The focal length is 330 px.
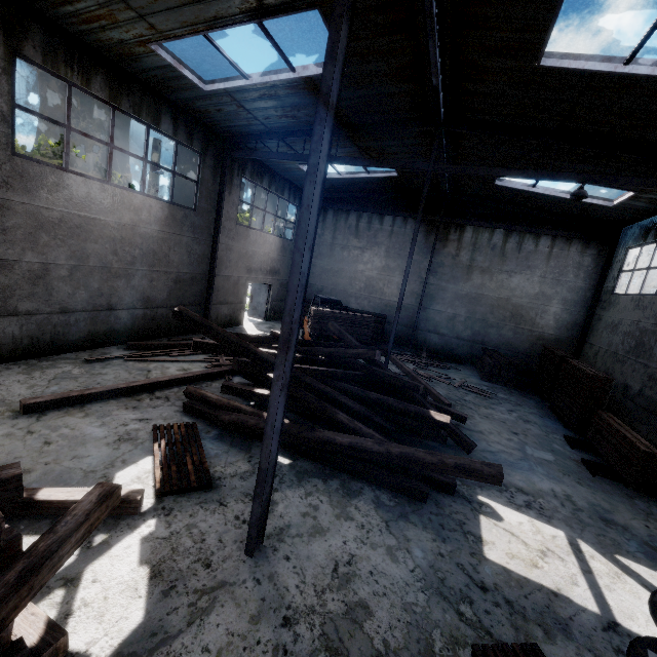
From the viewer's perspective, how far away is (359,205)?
19.4 m

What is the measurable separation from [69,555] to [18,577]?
45 centimetres

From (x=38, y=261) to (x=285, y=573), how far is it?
9103 millimetres

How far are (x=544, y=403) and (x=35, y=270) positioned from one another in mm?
17226

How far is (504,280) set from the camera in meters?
17.1

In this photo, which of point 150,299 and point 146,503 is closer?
point 146,503

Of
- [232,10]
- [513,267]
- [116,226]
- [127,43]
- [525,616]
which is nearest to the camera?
[525,616]

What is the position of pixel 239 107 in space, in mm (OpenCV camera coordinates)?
(-2832, -7055, 10477)

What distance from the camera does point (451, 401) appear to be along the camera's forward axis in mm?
11289

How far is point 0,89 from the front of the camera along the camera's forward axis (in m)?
6.82

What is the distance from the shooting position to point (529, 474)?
741 cm

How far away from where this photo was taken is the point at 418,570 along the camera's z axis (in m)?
4.39

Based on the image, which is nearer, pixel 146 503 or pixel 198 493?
pixel 146 503

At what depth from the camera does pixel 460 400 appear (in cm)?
1158

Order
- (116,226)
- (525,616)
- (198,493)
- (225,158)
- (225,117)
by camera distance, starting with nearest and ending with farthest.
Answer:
(525,616) < (198,493) < (116,226) < (225,117) < (225,158)

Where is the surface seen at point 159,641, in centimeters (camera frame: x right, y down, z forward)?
(-159, 294, 309)

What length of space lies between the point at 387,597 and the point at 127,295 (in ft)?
35.0

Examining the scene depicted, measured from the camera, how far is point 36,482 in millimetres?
4637

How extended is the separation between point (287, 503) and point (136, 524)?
6.80 feet

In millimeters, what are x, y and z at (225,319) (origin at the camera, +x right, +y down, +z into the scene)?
(-4875, -412, 15523)

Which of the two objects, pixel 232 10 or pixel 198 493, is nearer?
pixel 198 493

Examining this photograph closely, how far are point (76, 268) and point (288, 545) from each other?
9.05 metres

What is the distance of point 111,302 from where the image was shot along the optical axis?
10.1 meters
